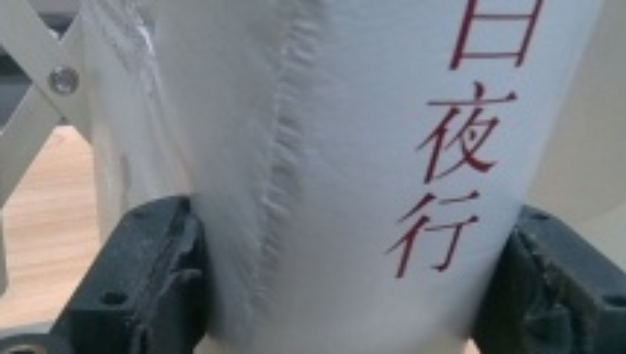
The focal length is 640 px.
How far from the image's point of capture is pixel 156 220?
0.295 ft

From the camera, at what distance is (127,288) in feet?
0.244

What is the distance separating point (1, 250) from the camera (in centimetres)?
21.5

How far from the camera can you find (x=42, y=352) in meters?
0.065

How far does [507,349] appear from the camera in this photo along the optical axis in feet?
0.294

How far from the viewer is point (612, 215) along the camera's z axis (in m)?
0.326

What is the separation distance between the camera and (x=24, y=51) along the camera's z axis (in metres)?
0.192

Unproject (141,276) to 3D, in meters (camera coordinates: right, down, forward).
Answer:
(-0.021, 0.012, 0.077)

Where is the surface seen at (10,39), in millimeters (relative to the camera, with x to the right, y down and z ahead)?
(-92, -42, 189)

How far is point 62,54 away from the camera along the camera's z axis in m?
0.197

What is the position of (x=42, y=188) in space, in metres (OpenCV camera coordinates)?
(-0.140, 0.006, 0.320)

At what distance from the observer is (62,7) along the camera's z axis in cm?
133.3
